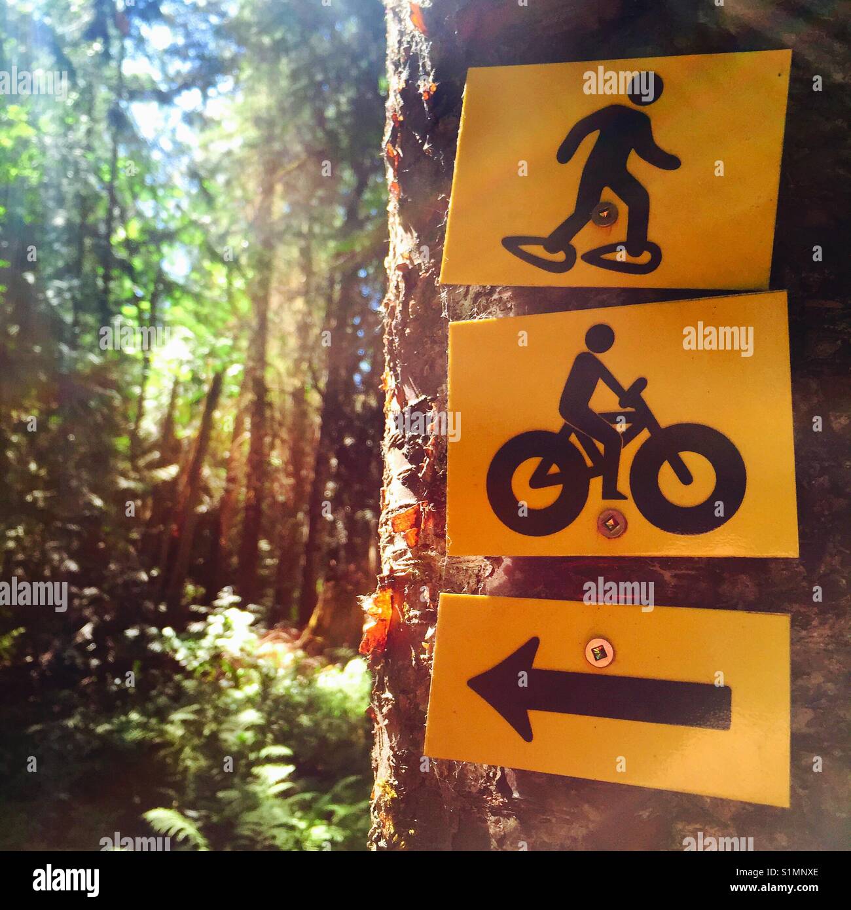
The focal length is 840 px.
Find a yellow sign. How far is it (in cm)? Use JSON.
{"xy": [622, 704], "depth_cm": 29.4}
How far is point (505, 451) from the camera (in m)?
0.312
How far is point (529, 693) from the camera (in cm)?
30.5
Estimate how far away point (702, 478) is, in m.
0.291
